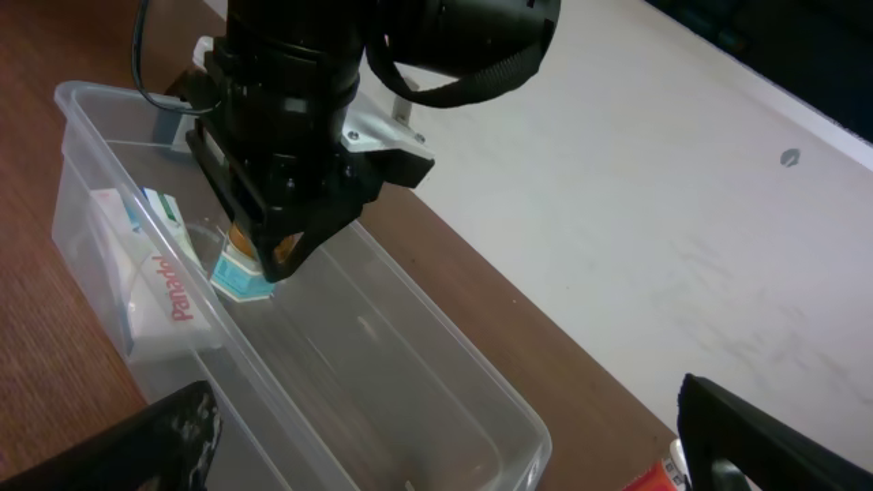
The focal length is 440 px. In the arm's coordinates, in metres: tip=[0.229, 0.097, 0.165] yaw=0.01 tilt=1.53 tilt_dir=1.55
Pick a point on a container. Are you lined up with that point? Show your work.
Container: pixel (368, 403)
Spot straight below the gripper: below the picture
Gap right in the picture: about 0.056 m
Gap up in the picture: about 0.159 m
Picture right, in the arm's axes = (cos(yaw), sin(yaw)) = (cos(0.01), sin(0.01)) = (1.000, 0.010)
Picture up, in the arm's axes = (-sin(yaw), cos(yaw)) = (-0.010, 1.000)
Move = gap right * picture right + gap up * picture up = 0.056 * (1.000, 0.010) + 0.159 * (-0.010, 1.000) = (0.054, 0.160) m
Goal = tip + move = (0.229, 0.097) + (0.054, 0.160) = (0.283, 0.257) m
Distance to move = sqrt(0.054^2 + 0.160^2) = 0.169 m
Lined up (within 0.02 m)? 0.169 >= 0.02, so no
